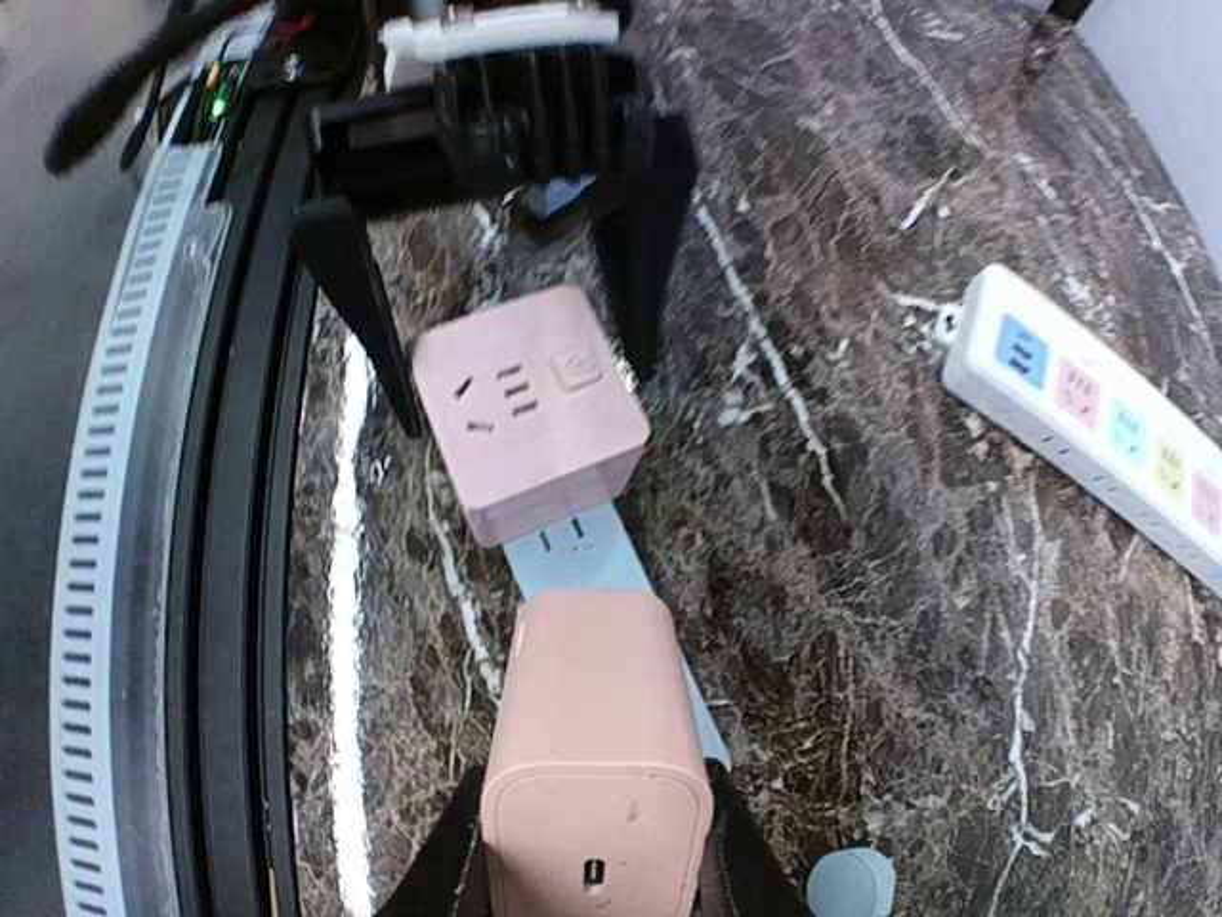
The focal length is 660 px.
- Is the 90 millimeters finger gap wide enough to fit the pink socket cube at 541,428?
[1] No
[2] Yes
- [2] Yes
- which way does the white power strip at 1024,363 need to move to get to the pink socket cube at 541,428? left or right?
[1] left
[2] right
- [1] left
- Tell me whether the white power strip at 1024,363 has to head closer to the camera or farther from the camera to reach the pink socket cube at 541,428.
[1] farther
[2] closer
- [2] closer
